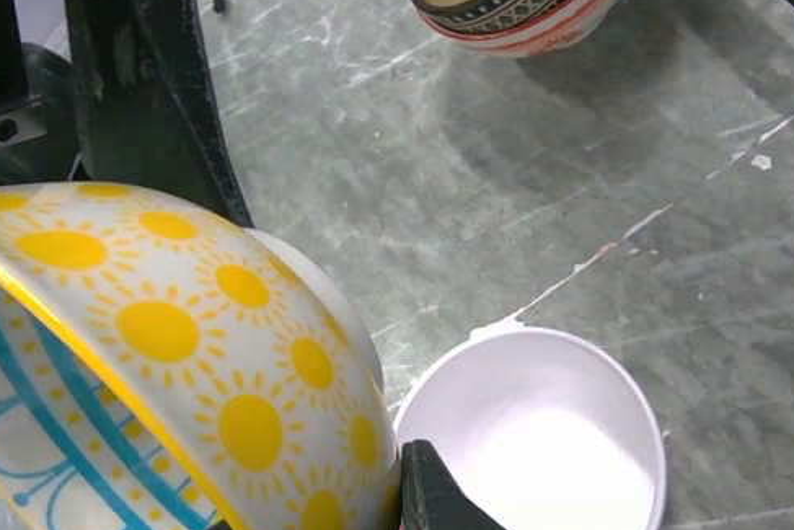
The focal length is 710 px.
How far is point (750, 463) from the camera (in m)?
0.265
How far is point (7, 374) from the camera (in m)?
0.149
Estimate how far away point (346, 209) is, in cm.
41.0
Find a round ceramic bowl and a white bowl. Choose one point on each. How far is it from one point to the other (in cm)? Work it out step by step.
Round ceramic bowl: at (532, 13), depth ~ 29.0 cm
White bowl: at (527, 408), depth ~ 30.5 cm
Offset in the image plane ~ 16.3 cm
Depth offset = 30.5 - 29.0 = 1.5 cm
Total distance = sqrt(offset in the image plane**2 + depth offset**2) = sqrt(16.3**2 + 1.5**2) = 16.4 cm
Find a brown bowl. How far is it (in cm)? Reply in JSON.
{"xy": [485, 17], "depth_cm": 29.4}
